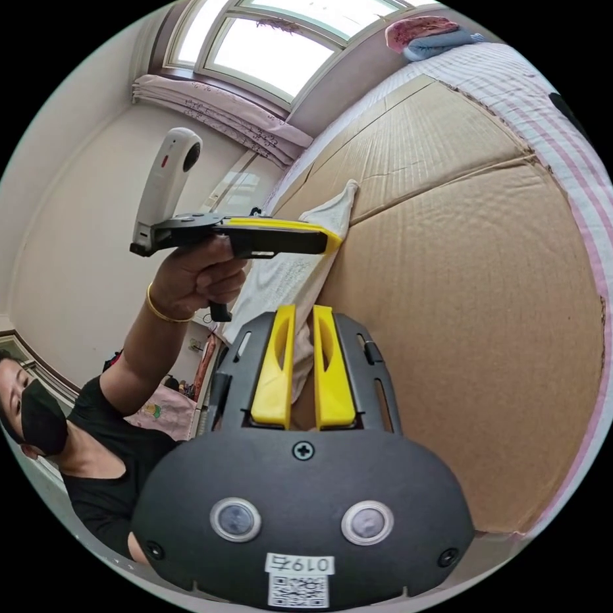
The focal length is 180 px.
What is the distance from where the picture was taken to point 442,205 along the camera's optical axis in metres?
0.331

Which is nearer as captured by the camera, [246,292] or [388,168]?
[388,168]

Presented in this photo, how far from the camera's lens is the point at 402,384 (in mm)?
297

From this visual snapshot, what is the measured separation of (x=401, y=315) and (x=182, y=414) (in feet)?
14.882

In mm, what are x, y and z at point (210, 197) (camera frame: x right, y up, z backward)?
(-2766, 3173, -4326)

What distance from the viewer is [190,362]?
13.293 feet

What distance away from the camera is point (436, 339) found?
0.275 m

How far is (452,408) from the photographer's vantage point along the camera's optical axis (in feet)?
0.673

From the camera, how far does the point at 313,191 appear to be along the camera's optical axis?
55.22 inches

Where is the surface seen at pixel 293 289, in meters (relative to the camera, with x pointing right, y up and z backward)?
(-0.056, 0.078, -0.813)

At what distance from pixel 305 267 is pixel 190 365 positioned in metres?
4.754

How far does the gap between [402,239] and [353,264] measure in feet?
0.584

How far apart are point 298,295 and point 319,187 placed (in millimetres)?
1074

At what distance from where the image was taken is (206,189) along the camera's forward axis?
168.01 inches

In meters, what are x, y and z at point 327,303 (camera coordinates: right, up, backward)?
(0.071, 0.012, -0.604)

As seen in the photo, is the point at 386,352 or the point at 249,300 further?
the point at 249,300

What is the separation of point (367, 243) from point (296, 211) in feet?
4.253

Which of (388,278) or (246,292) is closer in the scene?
(388,278)

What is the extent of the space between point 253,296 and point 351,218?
101.4cm

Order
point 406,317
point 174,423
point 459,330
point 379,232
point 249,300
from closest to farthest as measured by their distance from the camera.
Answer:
point 459,330, point 406,317, point 379,232, point 249,300, point 174,423

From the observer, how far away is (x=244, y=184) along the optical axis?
4.706 m

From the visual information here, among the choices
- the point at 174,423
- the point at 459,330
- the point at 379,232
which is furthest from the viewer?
the point at 174,423

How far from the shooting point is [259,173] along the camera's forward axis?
4.866 metres
